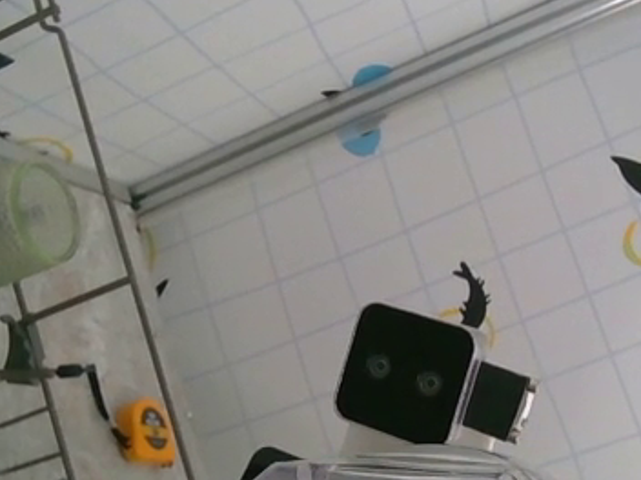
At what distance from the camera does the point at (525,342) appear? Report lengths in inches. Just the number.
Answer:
29.4
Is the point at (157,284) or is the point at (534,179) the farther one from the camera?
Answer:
point at (157,284)
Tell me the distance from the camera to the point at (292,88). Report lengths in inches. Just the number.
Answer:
30.8
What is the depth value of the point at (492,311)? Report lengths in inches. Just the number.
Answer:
30.1
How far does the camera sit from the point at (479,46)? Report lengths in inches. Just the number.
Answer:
30.9
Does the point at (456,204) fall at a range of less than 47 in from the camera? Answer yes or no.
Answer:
yes
